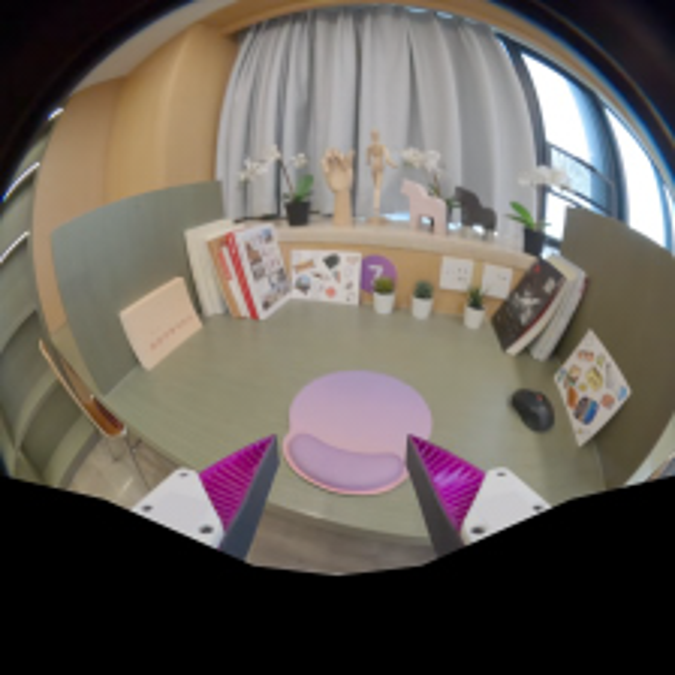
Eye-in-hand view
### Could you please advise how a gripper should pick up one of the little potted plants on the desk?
Gently, by its pot

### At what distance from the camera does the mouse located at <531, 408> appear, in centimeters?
35.4 centimetres

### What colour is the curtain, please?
Light grey

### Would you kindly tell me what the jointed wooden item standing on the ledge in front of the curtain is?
A wooden artist's mannequin

